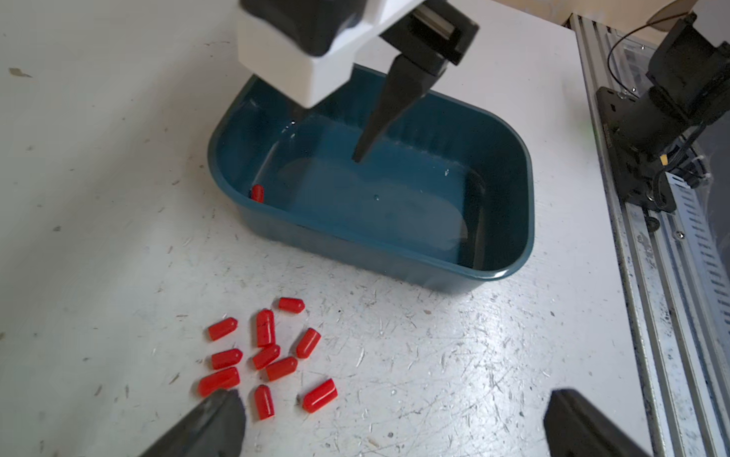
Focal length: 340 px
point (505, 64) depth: 458 mm
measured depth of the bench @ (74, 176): 284 mm
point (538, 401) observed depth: 250 mm
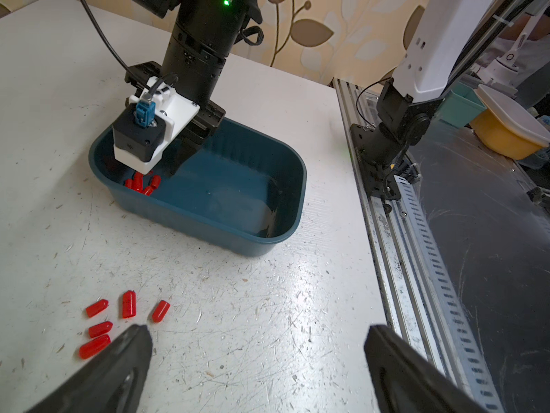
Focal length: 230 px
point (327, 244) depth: 348 mm
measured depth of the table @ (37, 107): 310 mm
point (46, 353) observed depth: 185 mm
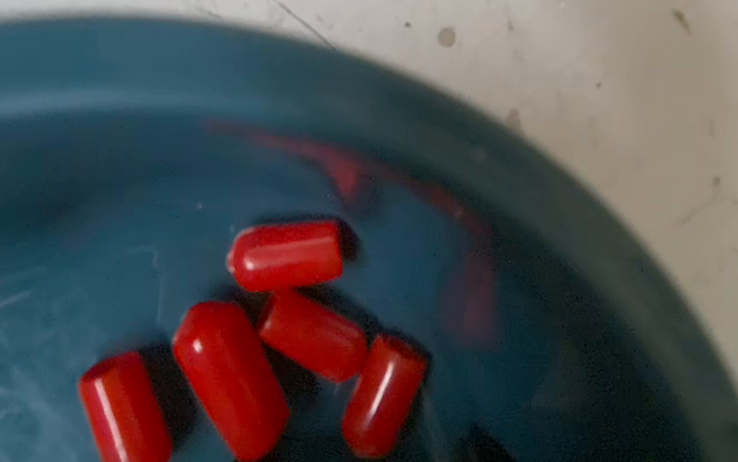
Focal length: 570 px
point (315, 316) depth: 100 mm
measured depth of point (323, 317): 100 mm
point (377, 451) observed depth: 105 mm
